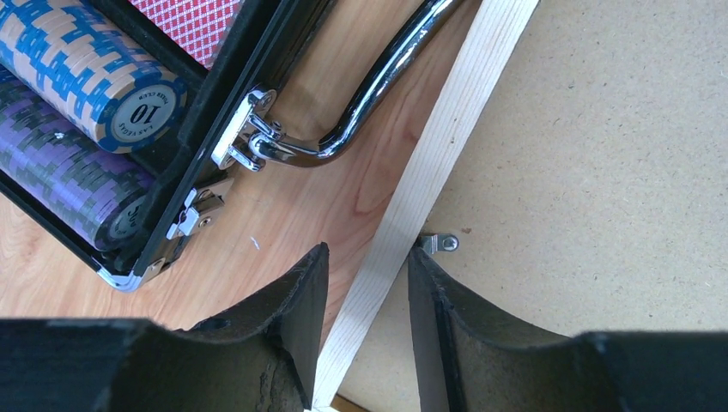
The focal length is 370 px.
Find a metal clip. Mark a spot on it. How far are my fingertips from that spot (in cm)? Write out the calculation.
Where the fingertips would meet: pixel (367, 253), depth: about 14.9 cm
Metal clip: pixel (203, 202), depth: about 14.8 cm
Forward = object depth - fingertip depth = 14.8 - 14.9 = -0.1 cm
Right of the fingertips: about -6.5 cm
Down from the fingertips: about -2.0 cm
Distance = sqrt(forward^2 + right^2 + down^2) = sqrt((-0.1)^2 + (-6.5)^2 + (-2.0)^2) = 6.8 cm
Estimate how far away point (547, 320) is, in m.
0.16
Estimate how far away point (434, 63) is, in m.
0.14
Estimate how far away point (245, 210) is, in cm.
18.0
